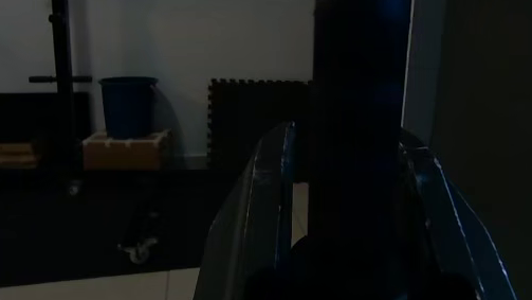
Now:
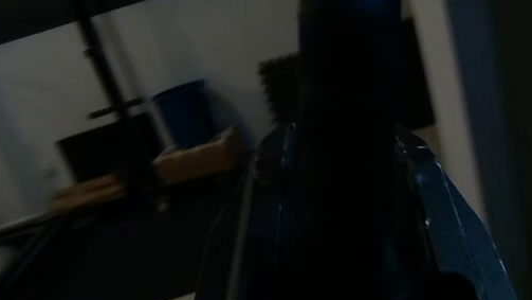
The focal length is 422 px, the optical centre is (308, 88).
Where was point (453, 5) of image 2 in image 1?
[411, 78]
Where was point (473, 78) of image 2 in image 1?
hidden
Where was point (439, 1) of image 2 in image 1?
hidden
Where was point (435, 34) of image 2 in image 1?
hidden
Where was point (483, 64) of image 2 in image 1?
[421, 129]
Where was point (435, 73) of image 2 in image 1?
hidden
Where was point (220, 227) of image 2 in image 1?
on the gripper
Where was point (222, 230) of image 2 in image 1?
on the gripper
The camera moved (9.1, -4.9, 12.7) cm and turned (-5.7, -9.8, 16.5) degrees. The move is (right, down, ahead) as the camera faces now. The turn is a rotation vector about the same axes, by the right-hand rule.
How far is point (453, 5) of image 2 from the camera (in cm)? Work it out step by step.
Same point in image 1: (411, 78)
Lens distortion: small
Corrected for the turn = (411, 78) rotated by (5.7, 9.8, -16.5) degrees = (478, -7)
Parallax in x = 478 - 453 = 25 px
Pixels from centre = 478 - 308 = 170 px
Depth = (focal length * move right - pixels from centre * move ahead) / parallax = (422 * 9.1 - 170 * 12.7) / 25 = (3840.2 - 2159) / 25 = 1681.2 / 25 = 67.2 cm
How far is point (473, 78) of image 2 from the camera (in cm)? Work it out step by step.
Same point in image 1: hidden, so can't triangulate
Estimated depth ~ 69.8 cm
